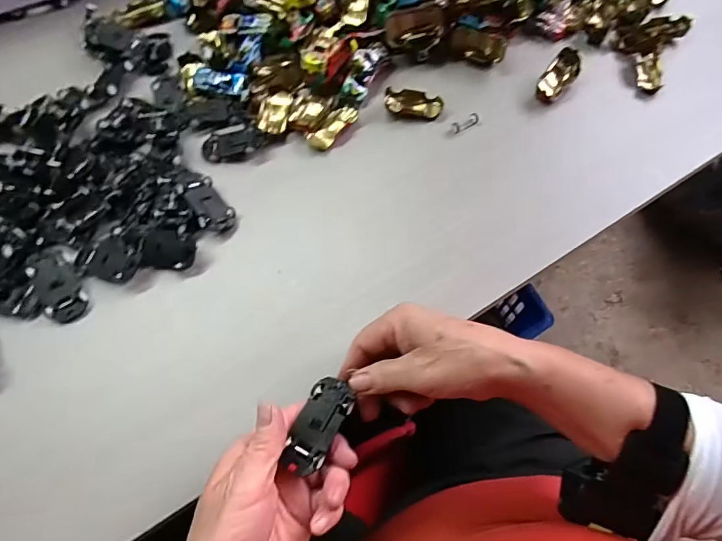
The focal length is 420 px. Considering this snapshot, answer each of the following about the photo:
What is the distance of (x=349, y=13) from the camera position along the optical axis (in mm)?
500

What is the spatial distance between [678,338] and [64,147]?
1.320 meters

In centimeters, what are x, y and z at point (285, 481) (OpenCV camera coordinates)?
(-4.9, 14.3, 29.2)

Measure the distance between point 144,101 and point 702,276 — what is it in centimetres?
137.0

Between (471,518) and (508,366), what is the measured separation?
0.138 metres

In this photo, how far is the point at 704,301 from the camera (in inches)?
43.52

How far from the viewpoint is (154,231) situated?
1.296 feet

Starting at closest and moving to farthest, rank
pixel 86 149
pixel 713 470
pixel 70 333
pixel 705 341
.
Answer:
pixel 713 470 < pixel 70 333 < pixel 86 149 < pixel 705 341

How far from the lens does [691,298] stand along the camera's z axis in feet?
3.702

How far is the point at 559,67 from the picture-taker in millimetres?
463

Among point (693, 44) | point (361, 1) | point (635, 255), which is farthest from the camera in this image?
point (635, 255)

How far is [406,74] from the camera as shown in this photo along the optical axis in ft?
1.631

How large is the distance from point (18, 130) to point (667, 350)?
1291mm

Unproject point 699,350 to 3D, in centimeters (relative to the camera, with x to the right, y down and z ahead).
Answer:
(89.7, 21.1, 102.3)

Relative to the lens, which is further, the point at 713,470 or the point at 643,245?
the point at 643,245

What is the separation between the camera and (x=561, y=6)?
52.1 centimetres

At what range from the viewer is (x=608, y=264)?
114.4 cm

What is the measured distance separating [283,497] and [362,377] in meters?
0.092

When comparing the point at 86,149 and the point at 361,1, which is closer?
the point at 86,149

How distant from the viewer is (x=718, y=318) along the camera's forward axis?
3.544 ft

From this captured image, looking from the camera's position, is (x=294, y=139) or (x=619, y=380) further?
(x=294, y=139)

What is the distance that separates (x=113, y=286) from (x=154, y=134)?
0.153 metres

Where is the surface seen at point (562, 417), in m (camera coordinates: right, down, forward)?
(0.134, 0.097, 0.266)
